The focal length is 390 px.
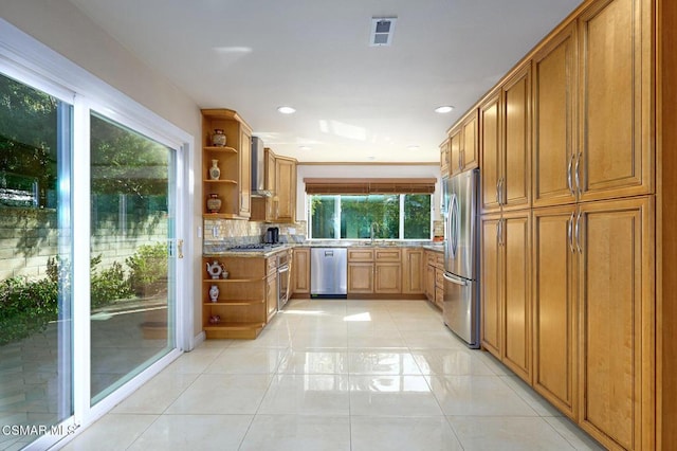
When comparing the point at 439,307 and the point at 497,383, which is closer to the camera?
the point at 497,383

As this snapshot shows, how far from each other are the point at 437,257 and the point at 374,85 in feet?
9.99

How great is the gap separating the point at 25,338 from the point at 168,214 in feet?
5.54

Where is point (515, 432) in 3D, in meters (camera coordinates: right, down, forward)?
(0.99, 1.16, 2.19)

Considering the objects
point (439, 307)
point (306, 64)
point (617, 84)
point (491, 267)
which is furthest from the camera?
point (439, 307)

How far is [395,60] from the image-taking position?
109 inches

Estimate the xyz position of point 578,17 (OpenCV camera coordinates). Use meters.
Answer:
(1.31, -1.14, 2.15)

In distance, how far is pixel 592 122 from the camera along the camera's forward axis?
1998mm

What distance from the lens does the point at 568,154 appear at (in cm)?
221

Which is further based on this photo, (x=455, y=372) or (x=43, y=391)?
(x=455, y=372)

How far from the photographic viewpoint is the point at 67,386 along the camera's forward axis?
7.16 ft

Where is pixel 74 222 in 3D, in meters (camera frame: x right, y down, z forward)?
(-1.48, -0.01, 2.19)

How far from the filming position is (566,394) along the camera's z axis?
2.25 m

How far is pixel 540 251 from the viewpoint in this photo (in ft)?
8.41

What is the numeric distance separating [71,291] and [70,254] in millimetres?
209

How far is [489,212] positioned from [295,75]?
6.54 ft

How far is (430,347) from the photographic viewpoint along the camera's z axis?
376 cm

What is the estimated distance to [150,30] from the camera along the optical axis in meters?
2.38

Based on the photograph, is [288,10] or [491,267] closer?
[288,10]

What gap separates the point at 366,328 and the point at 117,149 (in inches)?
122

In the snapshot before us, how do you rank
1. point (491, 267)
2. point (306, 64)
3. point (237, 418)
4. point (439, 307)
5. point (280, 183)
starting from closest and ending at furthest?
point (237, 418) < point (306, 64) < point (491, 267) < point (439, 307) < point (280, 183)

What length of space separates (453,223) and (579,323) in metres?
2.02

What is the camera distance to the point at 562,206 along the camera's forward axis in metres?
2.28
